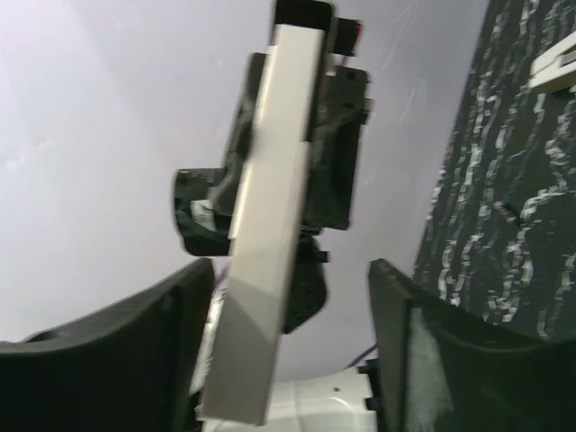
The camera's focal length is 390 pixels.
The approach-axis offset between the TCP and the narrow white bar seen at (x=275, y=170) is 0.9 inches.
